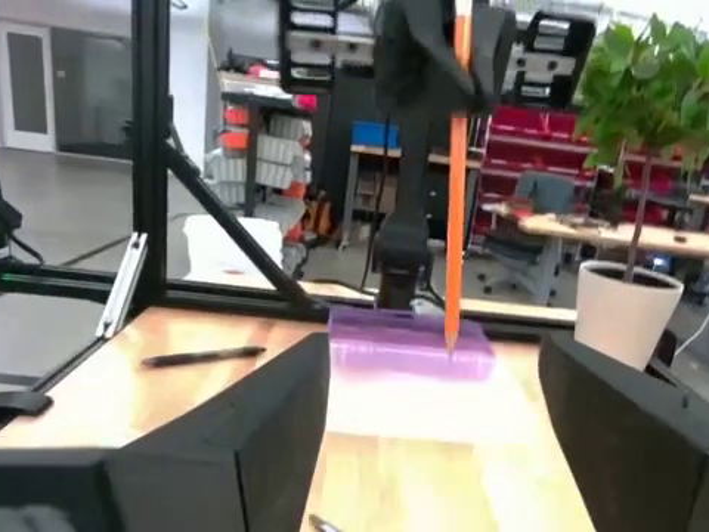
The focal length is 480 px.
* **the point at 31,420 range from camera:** 0.44 m
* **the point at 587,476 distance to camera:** 0.08 m
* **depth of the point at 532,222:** 2.48 m
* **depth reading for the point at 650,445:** 0.06 m
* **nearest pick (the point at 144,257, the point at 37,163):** the point at 144,257
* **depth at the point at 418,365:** 0.57 m
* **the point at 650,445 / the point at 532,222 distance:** 2.59 m
